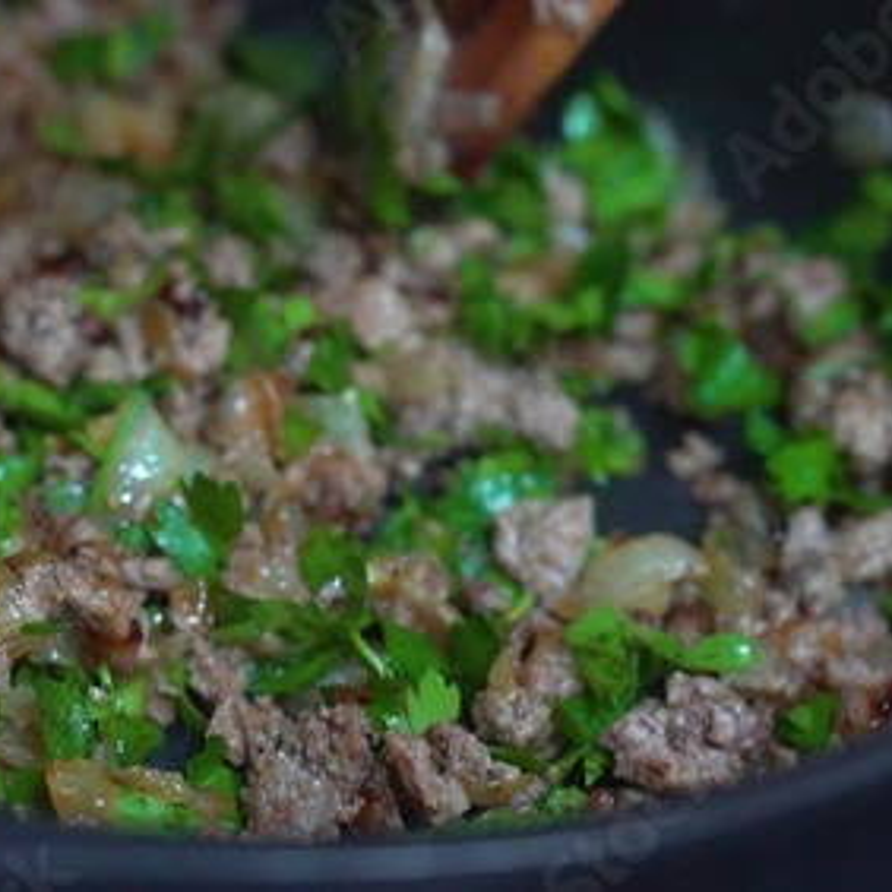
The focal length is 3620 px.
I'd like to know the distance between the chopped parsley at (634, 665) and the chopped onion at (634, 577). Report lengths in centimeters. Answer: About 1.9 centimeters.
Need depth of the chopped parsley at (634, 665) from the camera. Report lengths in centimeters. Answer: Looks like 44.7 centimeters.
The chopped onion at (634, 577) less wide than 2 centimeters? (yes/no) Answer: Yes.
